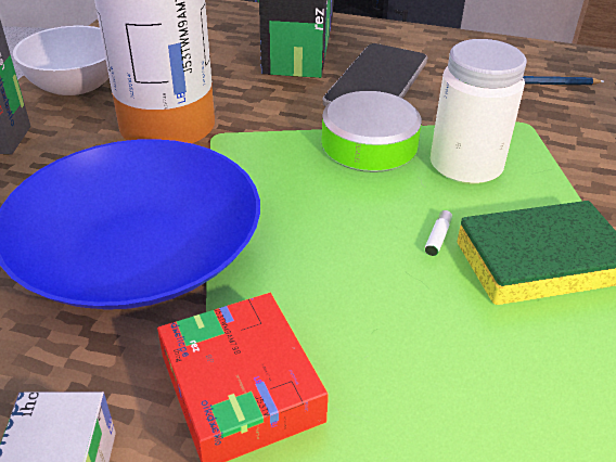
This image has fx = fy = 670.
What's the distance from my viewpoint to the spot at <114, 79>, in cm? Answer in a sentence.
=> From the lens, the spot at <114, 79> is about 56.6 cm away.
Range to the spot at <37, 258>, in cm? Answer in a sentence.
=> Looking through the camera, the spot at <37, 258> is about 46.1 cm away.
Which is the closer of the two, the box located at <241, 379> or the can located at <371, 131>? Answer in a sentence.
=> In the depth comparison of the box located at <241, 379> and the can located at <371, 131>, the closer one is the box.
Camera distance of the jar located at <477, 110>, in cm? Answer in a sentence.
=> The distance between the lens and the jar located at <477, 110> is 50.7 cm.
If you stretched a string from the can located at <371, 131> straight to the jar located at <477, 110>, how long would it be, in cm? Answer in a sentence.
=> As the crow flies, the can located at <371, 131> to the jar located at <477, 110> is 8.9 cm.
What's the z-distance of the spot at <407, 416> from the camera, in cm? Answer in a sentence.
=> The estimated depth of the spot at <407, 416> from the camera is 38.8 cm.
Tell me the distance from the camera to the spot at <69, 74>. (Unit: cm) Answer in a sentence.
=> The estimated depth of the spot at <69, 74> from the camera is 62.0 cm.
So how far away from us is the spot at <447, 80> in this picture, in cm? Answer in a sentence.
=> The spot at <447, 80> is at a depth of 51.6 cm.
